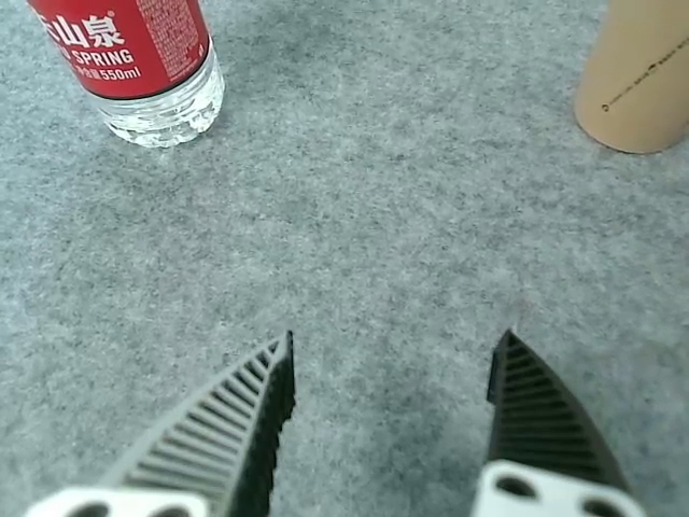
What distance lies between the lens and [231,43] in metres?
0.251

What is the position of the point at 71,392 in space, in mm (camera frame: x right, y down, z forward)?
(-98, 47, 176)

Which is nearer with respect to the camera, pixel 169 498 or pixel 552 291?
pixel 169 498

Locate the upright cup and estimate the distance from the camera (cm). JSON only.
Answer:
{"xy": [641, 75], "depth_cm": 18.6}

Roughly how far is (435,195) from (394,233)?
0.025 meters

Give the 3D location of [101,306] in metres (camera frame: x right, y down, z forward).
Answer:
(-0.094, 0.018, 0.190)

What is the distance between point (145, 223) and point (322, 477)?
0.124 meters

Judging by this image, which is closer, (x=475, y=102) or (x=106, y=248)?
(x=106, y=248)

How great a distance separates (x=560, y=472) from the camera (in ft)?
0.245

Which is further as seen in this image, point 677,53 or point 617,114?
point 617,114

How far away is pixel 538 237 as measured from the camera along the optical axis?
19.5cm

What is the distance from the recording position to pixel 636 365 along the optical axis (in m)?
0.172

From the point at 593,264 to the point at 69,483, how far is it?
20.4 cm

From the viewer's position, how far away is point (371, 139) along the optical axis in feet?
0.723

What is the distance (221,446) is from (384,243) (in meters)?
0.125

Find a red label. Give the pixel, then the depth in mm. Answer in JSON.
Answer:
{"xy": [141, 65], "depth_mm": 185}

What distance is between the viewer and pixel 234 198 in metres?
0.209

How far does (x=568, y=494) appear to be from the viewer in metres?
0.069

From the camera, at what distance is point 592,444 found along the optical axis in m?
0.081
